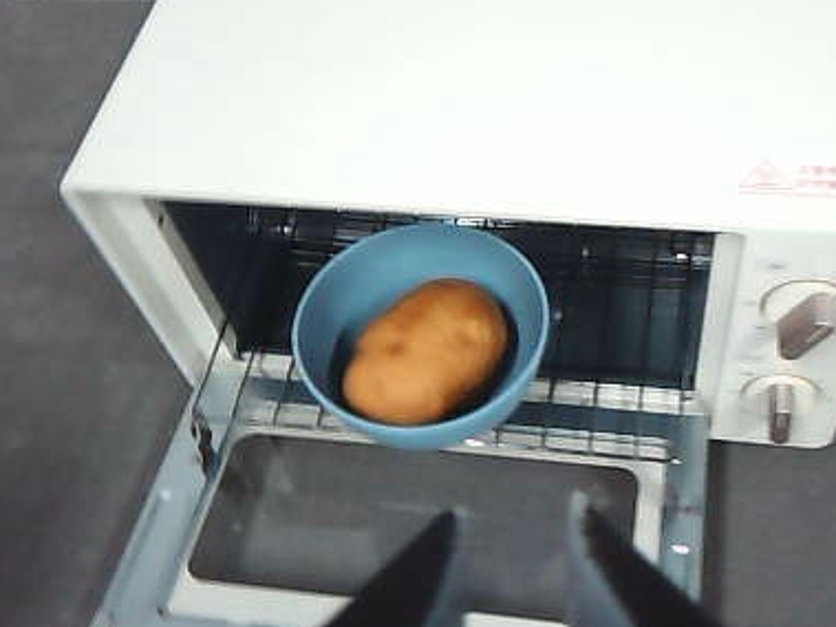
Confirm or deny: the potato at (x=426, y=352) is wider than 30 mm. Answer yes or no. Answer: Yes
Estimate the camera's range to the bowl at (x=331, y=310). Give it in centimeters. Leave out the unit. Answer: 49.1
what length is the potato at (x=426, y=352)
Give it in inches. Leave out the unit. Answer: 3.4
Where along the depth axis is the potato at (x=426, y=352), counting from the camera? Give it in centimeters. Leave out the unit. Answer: 45.3
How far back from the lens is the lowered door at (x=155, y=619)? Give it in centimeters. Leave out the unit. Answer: 48.6
